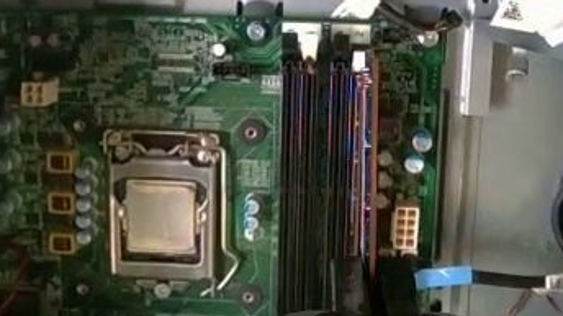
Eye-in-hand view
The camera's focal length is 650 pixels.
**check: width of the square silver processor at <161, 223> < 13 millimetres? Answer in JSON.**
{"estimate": false}

